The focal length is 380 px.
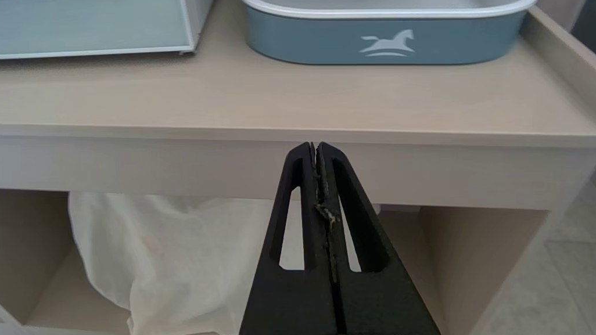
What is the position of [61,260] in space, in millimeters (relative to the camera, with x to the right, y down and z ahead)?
(-519, 205, 795)

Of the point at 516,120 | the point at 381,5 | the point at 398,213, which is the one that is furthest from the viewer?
the point at 398,213

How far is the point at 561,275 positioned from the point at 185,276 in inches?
47.47

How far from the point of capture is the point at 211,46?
0.465 meters

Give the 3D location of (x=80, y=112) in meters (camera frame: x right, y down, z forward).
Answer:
(-0.213, -0.053, 0.359)

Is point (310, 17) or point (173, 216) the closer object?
point (310, 17)

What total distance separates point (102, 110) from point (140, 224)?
0.296 m

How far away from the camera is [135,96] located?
1.248 ft

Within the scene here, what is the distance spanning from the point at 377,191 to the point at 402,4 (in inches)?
12.66

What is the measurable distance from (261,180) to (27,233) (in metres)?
0.597

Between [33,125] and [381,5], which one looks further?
[381,5]

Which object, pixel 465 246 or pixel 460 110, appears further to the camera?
pixel 465 246

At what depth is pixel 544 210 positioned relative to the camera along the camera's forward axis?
0.419 m

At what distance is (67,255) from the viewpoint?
810mm

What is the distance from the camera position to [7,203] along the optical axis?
0.655 m

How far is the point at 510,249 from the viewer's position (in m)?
0.490

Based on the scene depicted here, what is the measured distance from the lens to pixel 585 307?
45.64 inches

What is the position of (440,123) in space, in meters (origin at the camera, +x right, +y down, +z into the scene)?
(0.126, -0.039, 0.341)

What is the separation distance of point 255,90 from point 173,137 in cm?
9.7

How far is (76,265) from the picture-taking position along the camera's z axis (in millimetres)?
792

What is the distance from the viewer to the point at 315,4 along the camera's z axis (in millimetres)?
560

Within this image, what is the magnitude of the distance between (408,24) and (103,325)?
73.4 cm

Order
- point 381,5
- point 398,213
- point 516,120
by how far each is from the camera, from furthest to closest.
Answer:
point 398,213, point 381,5, point 516,120
